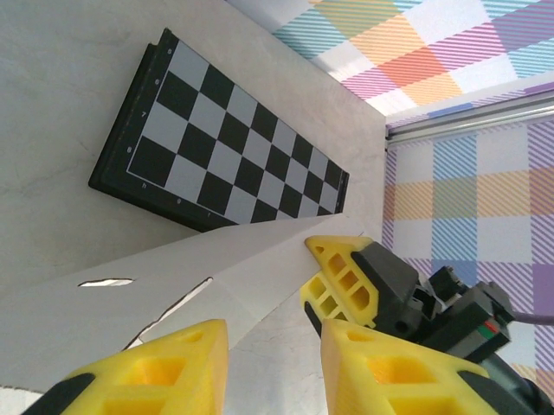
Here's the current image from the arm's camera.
### The chessboard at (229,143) sits on which side of the fingers, left or right? Reply in plain English.
Left.

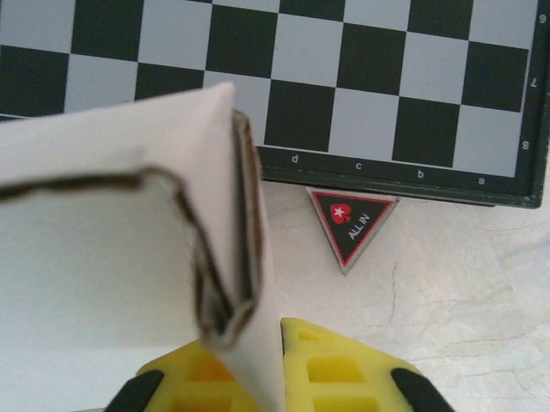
### The black triangular token sits on which side of the fingers, left or right? Reply in plain English.
Right.

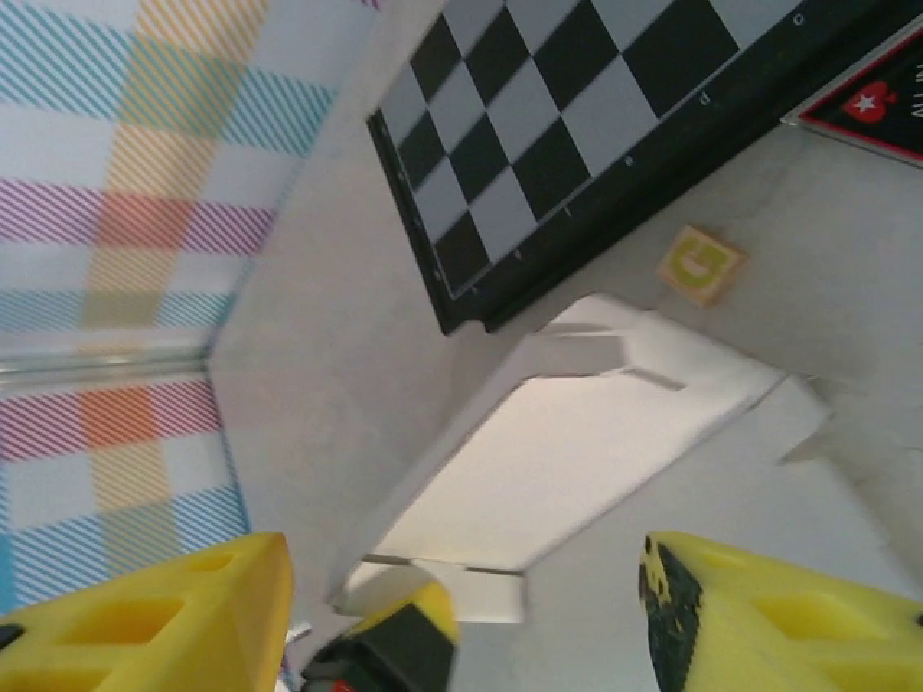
### The box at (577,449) sits on which side of the fingers, left or right? Reply in plain English.
Right.

